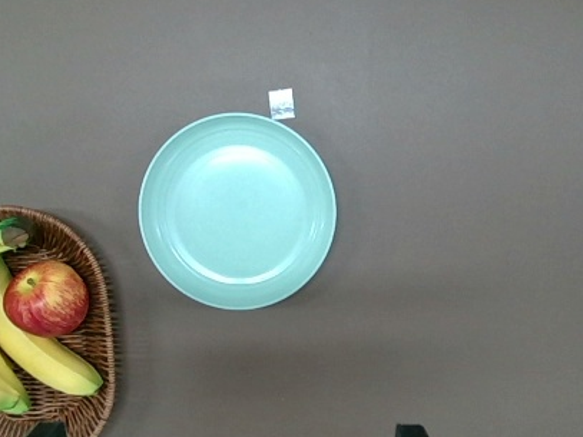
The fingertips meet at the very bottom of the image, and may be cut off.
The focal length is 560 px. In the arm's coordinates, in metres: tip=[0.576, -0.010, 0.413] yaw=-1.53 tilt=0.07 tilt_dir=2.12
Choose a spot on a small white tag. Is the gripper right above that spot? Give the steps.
Small white tag: pixel (281, 102)
Where the gripper would land: (281, 237)
Error right in the picture ≈ 0.002 m
Error up in the picture ≈ 0.137 m
Picture right, in the arm's axes = (cos(yaw), sin(yaw)) = (cos(-1.53), sin(-1.53)) = (0.041, -0.999)
Picture up, in the arm's axes = (-sin(yaw), cos(yaw)) = (0.999, 0.041)
Move = error right × picture right + error up × picture up = 0.002 × (0.041, -0.999) + 0.137 × (0.999, 0.041) = (0.137, 0.004) m
Goal = tip + move = (0.576, -0.010) + (0.137, 0.004) = (0.713, -0.006) m
Length of the move = √(0.137² + 0.004²) = 0.137 m
Lined up (within 0.02 m)? 0.137 ≥ 0.02, so no
